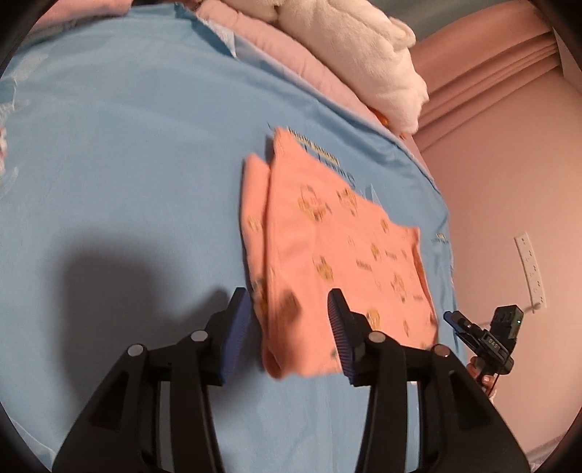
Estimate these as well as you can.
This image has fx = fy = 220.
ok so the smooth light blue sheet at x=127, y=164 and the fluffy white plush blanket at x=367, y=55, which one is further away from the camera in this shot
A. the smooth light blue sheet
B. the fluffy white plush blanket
B
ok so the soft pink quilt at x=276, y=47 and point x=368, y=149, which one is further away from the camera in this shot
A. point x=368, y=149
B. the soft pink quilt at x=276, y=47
A
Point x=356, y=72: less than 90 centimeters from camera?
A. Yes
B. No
A
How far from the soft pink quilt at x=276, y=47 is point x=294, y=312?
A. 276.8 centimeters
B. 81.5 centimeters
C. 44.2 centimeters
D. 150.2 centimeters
C
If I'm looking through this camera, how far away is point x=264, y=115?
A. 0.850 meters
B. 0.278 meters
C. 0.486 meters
B
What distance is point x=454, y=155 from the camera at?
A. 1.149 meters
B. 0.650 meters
A
